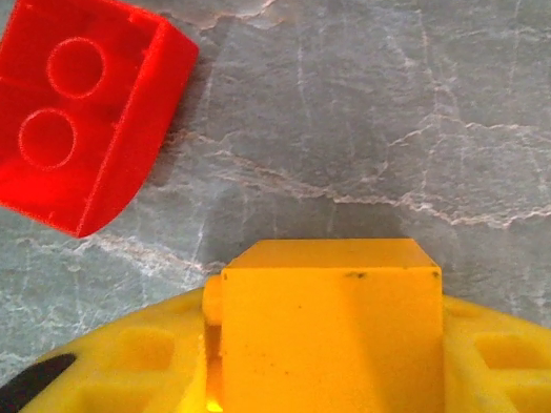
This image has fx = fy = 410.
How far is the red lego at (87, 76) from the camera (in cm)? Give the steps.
Real size ≈ 4.7 cm
Endpoints: (30, 217), (118, 1)
Apparent size = √((118 - 30)² + (217 - 1)²) = 233 px
Distance from the camera = focal length · real size / apparent size = 410 · 4.7 / 233 = 8.3 cm
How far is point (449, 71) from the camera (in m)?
0.10
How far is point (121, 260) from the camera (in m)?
0.10
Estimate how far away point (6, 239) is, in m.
0.11
